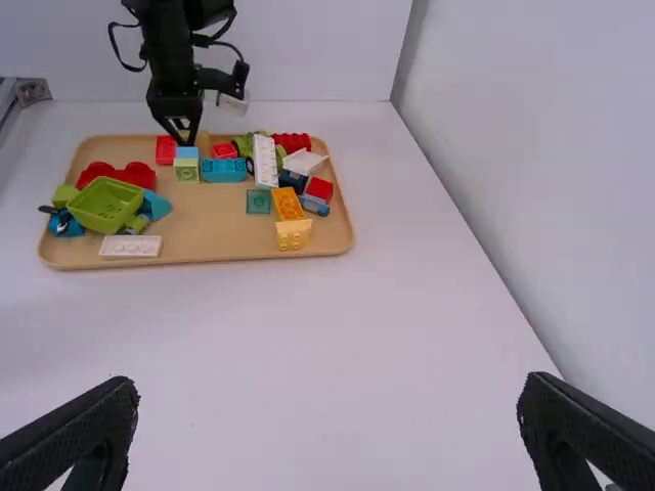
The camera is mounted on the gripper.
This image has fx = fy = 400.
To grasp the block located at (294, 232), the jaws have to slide left.
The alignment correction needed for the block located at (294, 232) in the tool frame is 46 mm left and 126 mm down.
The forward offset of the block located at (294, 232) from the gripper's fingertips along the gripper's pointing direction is 389 mm.
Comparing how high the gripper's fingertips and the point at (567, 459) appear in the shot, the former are higher.
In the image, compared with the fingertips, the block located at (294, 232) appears higher.
